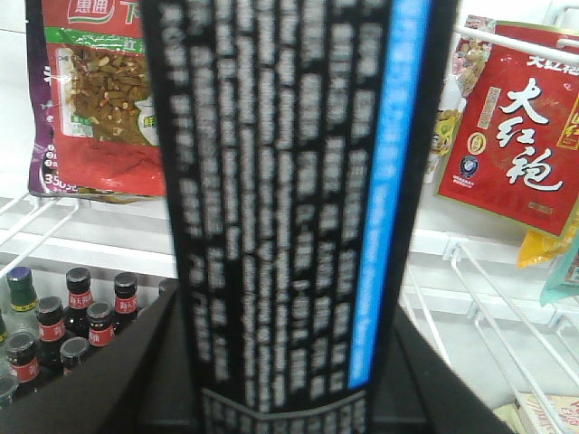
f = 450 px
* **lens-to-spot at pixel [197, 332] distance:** 6 cm
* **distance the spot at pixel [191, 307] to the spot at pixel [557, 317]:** 74 cm
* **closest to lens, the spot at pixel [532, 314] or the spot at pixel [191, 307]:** the spot at pixel [191, 307]
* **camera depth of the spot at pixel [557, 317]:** 65 cm
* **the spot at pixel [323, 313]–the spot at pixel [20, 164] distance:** 63 cm
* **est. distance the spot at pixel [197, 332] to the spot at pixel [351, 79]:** 4 cm
